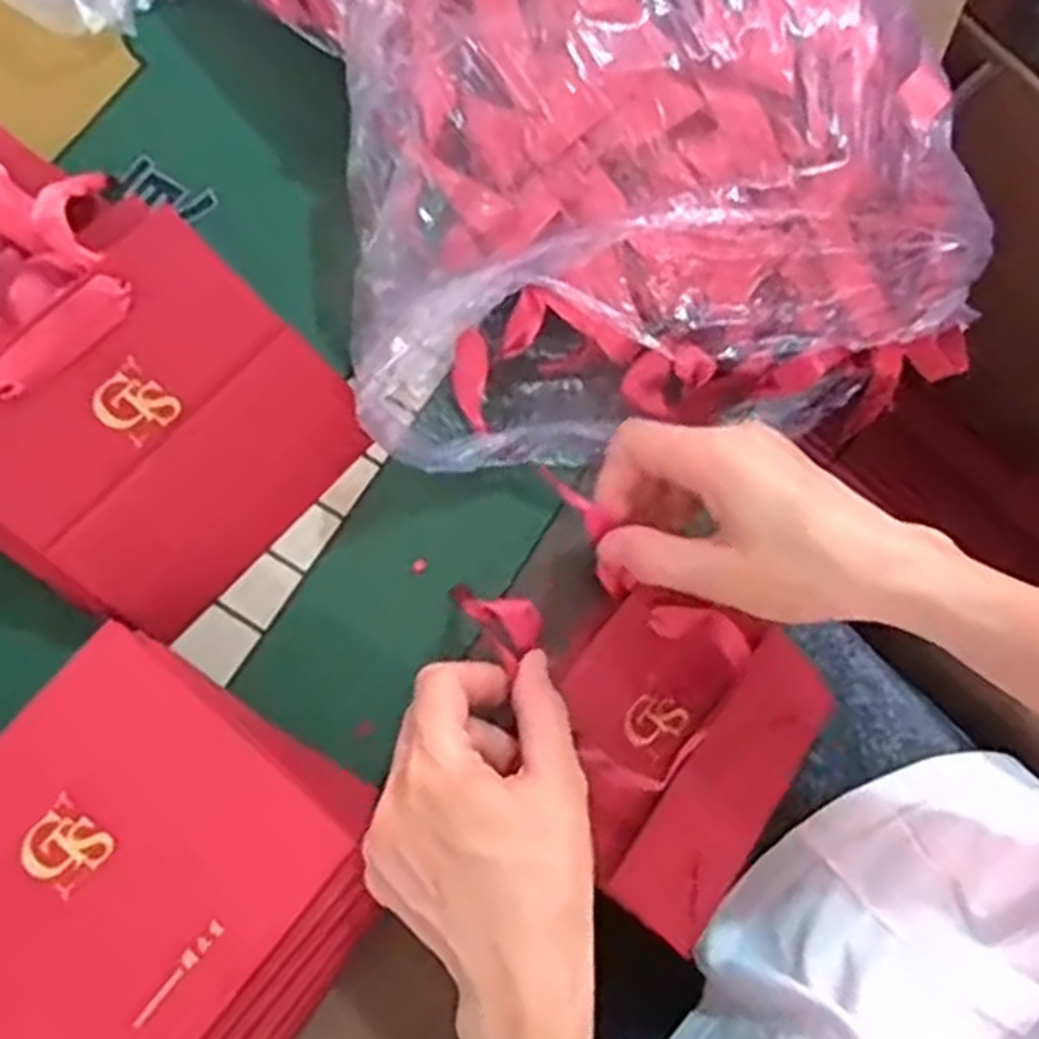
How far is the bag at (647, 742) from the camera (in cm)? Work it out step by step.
Edge pixels: (456, 589), (690, 954)
True size ~ 19.4 cm
Apparent size = sqrt((690 - 456)**2 + (954 - 589)**2) = 434 px
Focal length ~ 990 px
Distance = focal length * true size / apparent size = 990 * 19.4 / 434 = 44.3 cm
